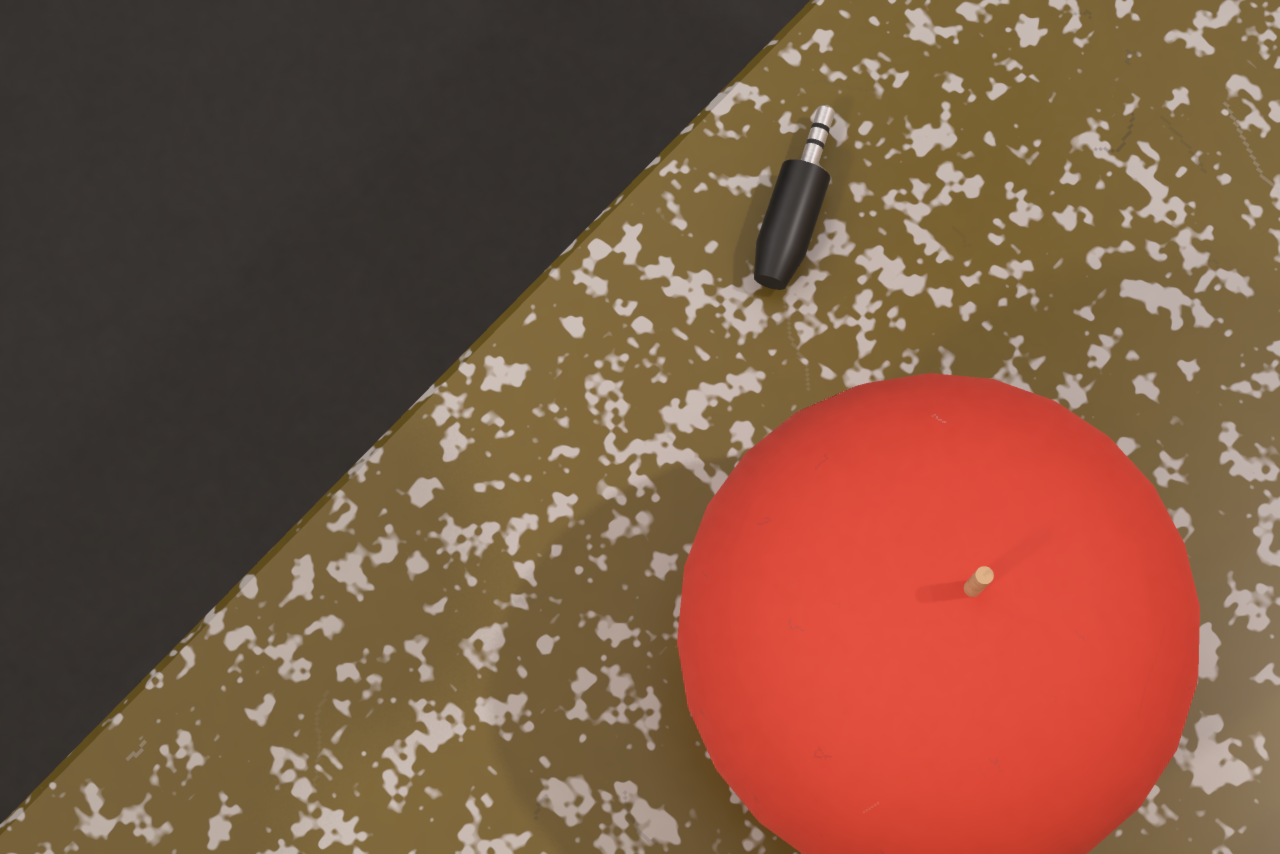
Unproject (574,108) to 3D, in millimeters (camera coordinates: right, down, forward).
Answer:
(-47, -230, 1359)

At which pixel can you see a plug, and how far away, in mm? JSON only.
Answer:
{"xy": [793, 209], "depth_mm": 355}

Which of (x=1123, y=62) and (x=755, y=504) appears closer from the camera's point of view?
(x=755, y=504)

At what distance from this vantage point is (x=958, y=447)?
279mm

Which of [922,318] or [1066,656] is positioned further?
[922,318]

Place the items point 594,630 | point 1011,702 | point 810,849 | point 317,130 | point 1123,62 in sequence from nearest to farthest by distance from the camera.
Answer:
point 1011,702 < point 810,849 < point 594,630 < point 1123,62 < point 317,130

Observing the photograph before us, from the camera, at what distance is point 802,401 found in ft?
1.167

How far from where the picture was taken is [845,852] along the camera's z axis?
284 mm

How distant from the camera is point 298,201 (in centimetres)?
134.1

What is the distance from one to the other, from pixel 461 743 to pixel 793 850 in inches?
2.46

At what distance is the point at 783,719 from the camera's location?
27.6 centimetres

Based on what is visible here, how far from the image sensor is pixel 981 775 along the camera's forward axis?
10.57 inches

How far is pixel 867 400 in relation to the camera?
292mm

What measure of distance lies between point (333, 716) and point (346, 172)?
104.5cm

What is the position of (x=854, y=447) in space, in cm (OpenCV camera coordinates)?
(3.2, 0.3, 28.2)

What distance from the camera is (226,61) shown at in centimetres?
137.0

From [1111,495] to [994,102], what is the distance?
0.386 ft

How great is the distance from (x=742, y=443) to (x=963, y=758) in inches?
3.94
